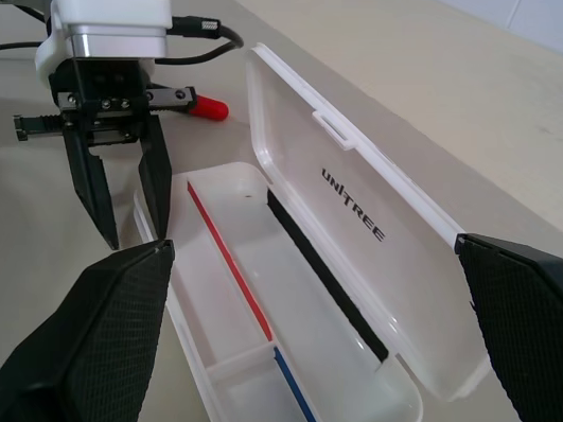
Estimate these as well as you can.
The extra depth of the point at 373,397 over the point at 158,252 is 4.4 inches.
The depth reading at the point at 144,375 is 3.2 inches.
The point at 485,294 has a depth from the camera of 3.5 inches.
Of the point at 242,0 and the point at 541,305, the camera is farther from the point at 242,0.
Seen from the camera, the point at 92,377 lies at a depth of 2.4 inches.
